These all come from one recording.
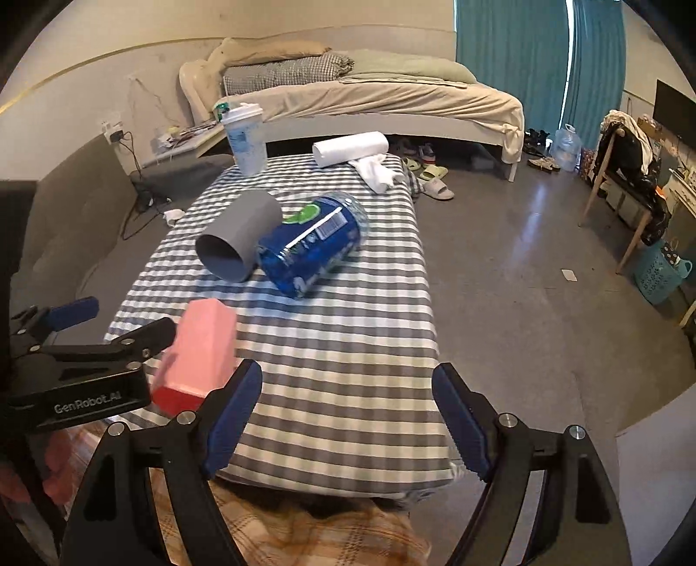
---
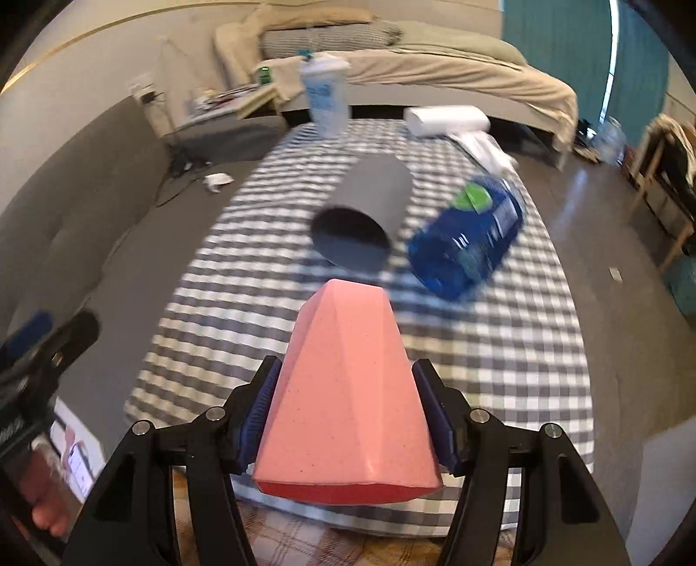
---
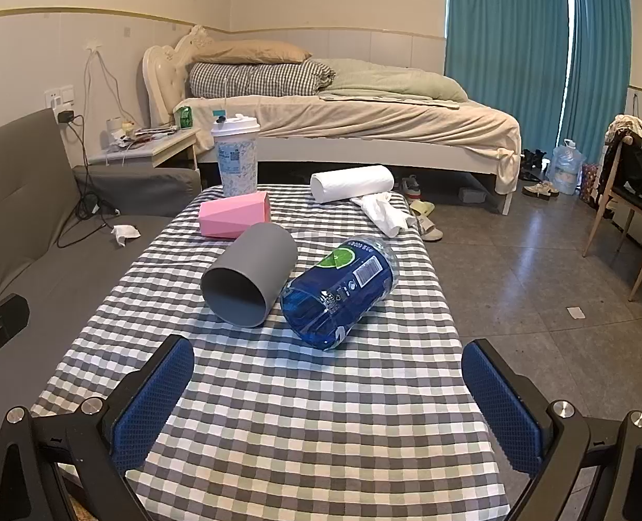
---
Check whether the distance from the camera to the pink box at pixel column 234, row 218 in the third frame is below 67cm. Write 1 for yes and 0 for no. 1
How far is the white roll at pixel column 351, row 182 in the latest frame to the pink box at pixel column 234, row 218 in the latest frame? 22.4cm
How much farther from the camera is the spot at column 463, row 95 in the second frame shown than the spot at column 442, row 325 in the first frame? 24.8cm
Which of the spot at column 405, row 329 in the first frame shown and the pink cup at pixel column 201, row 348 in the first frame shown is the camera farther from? the spot at column 405, row 329 in the first frame shown
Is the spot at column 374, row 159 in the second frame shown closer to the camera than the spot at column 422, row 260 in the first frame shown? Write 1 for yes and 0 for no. 1
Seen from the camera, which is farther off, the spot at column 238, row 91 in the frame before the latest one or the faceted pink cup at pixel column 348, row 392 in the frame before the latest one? the spot at column 238, row 91 in the frame before the latest one
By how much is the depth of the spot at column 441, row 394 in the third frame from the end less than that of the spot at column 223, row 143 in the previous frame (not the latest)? 70.1cm
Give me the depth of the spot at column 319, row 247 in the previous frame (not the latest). 22.7cm
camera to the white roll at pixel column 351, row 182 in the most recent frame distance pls 54.1cm
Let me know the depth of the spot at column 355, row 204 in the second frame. 18.0cm
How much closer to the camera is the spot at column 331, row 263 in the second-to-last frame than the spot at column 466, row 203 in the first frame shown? 105.7cm
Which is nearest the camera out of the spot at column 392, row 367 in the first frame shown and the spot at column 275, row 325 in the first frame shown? the spot at column 392, row 367 in the first frame shown
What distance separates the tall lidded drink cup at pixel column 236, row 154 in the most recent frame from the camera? 50.2cm
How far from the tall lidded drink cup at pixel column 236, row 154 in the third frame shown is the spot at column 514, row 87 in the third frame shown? 344.2cm
